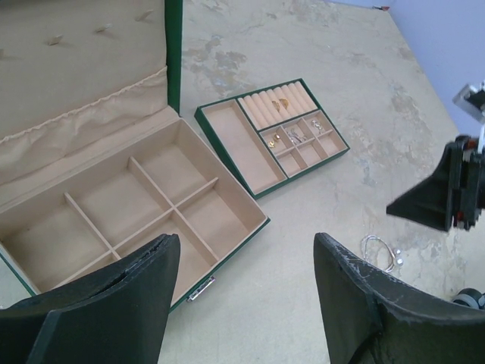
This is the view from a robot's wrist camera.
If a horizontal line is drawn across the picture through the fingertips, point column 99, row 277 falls below it.
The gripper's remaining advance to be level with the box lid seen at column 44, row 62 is 159 millimetres.
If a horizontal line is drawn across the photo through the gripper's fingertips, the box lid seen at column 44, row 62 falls above it.
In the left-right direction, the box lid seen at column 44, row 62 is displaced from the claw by 163 millimetres left.
